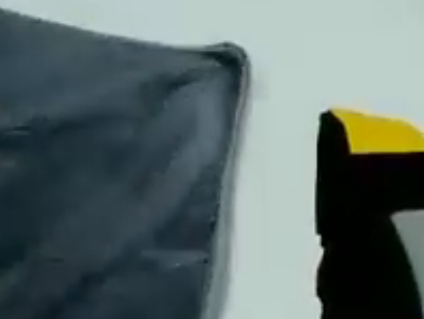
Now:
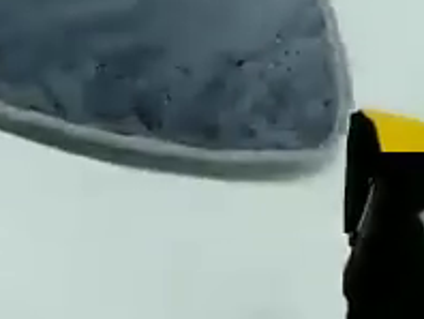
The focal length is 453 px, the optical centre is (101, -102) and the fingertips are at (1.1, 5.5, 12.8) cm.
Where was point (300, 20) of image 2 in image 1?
[183, 222]
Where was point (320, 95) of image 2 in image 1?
out of view
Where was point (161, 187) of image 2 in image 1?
out of view
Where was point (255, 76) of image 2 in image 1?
[112, 300]
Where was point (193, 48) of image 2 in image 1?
[58, 249]
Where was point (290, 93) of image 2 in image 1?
out of view
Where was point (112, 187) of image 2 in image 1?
out of view
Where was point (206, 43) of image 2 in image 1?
[74, 244]
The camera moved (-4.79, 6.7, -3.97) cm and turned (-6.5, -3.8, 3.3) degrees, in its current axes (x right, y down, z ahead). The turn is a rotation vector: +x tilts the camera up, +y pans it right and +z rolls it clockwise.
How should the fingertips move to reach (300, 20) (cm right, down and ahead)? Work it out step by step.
Same point in image 1: (183, 222)
Lens distortion: too large to triangulate
Depth by eye: about 24.8 cm
Right of the camera: about 12.1 cm
Down from the camera: about 7.4 cm
From the fingertips = (right, down, depth) - fingertips = (12.1, 7.4, 24.8) - (1.1, 5.5, 12.8) = (11.0, 1.9, 12.0) cm
Would closing now pinch that exact spot? no
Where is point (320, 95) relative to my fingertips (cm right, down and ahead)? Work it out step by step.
Same point in image 1: out of view, so can't triangulate
Depth by eye: about 18.2 cm
Right of the camera: about 10.4 cm
Down from the camera: about 9.3 cm
From the fingertips = (right, down, depth) - fingertips = (10.4, 9.3, 18.2) - (1.1, 5.5, 12.8) = (9.3, 3.8, 5.4) cm
Would closing now pinch that exact spot? no
